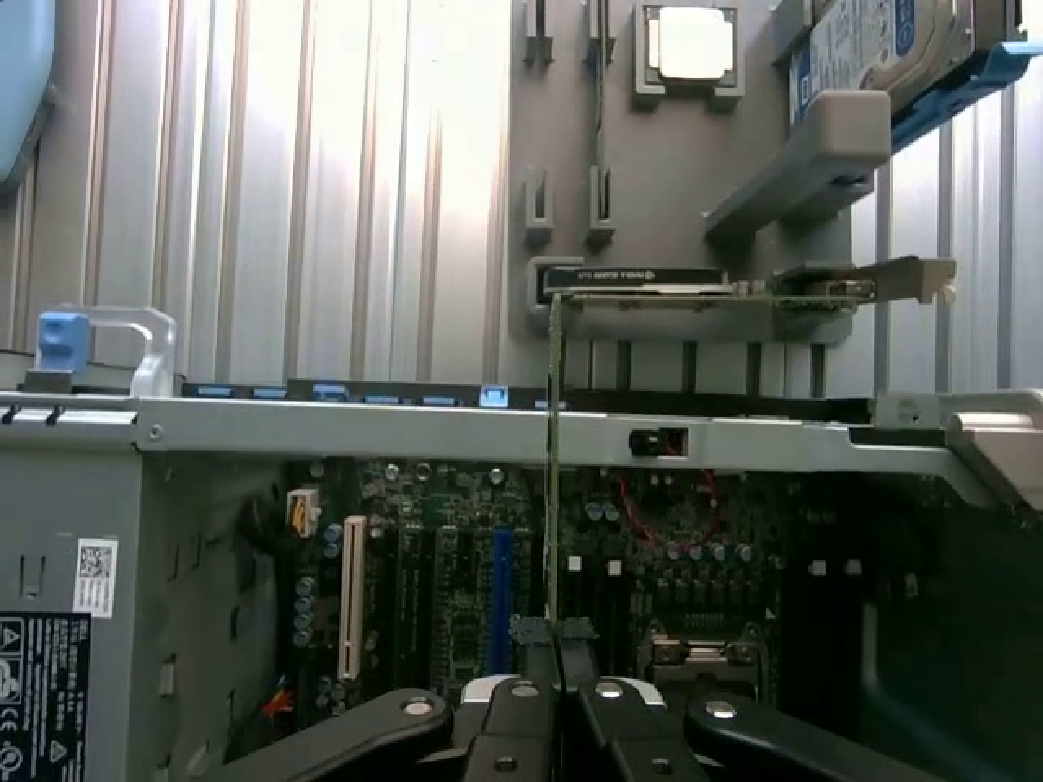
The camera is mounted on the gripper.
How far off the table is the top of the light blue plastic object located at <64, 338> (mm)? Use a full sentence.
The top of the light blue plastic object located at <64, 338> is 152 millimeters above the table.
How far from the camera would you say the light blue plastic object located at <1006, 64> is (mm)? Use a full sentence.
The camera sees the light blue plastic object located at <1006, 64> at a depth of 234 millimeters.
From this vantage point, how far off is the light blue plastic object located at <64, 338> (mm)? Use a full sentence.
The light blue plastic object located at <64, 338> sits 217 millimeters from the camera.
